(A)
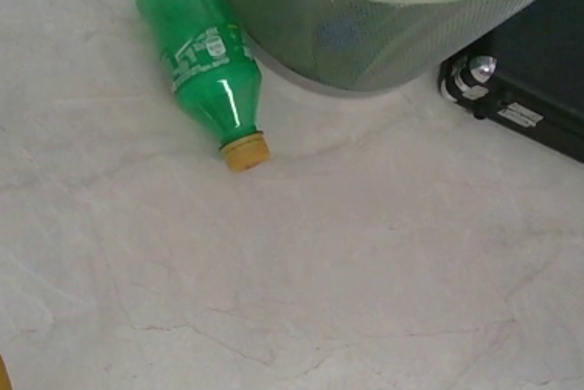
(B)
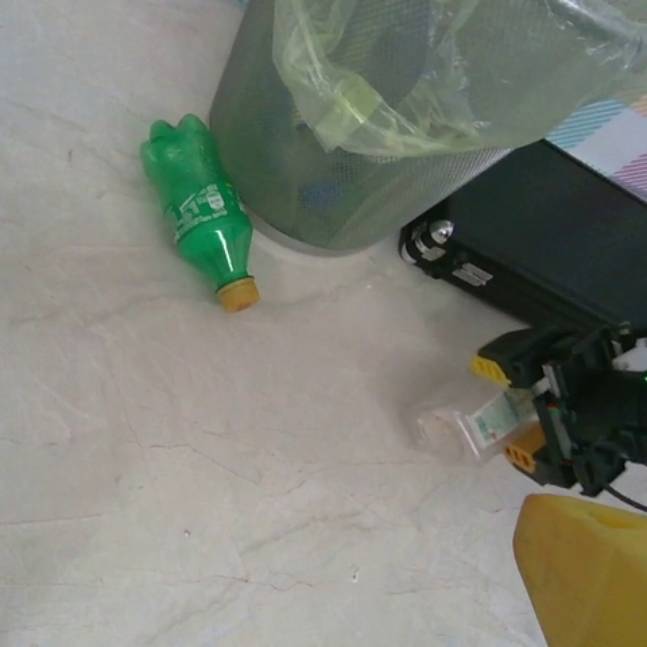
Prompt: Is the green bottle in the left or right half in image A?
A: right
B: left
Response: B

